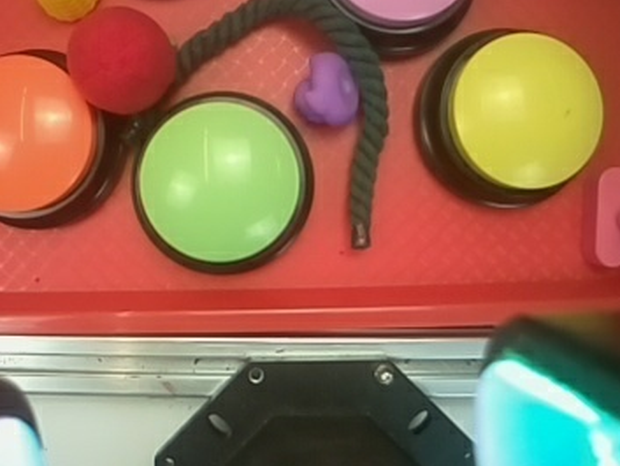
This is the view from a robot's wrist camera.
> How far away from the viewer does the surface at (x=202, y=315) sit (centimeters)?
28.1
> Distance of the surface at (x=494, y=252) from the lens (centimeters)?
31.0
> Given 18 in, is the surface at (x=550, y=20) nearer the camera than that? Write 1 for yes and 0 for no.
1
